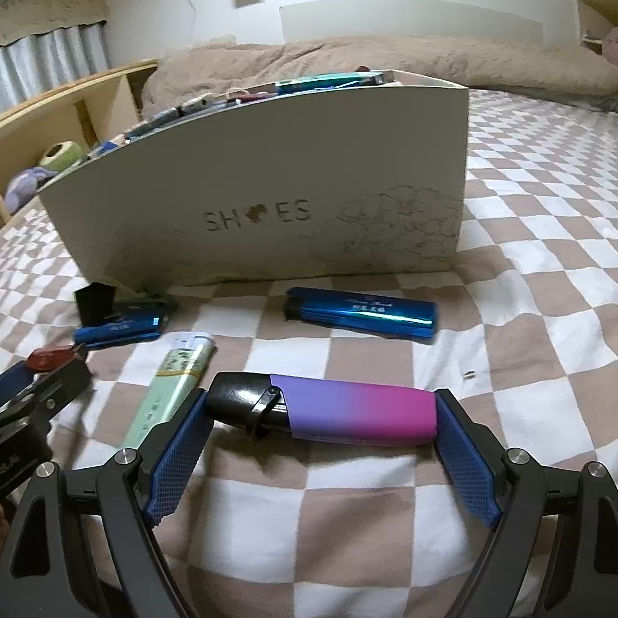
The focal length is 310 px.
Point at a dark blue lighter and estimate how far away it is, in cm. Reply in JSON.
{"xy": [395, 316], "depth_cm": 14.6}
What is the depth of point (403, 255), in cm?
18.3
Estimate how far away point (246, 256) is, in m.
0.191
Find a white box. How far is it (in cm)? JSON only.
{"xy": [348, 180], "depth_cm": 15.1}
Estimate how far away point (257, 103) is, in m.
0.123
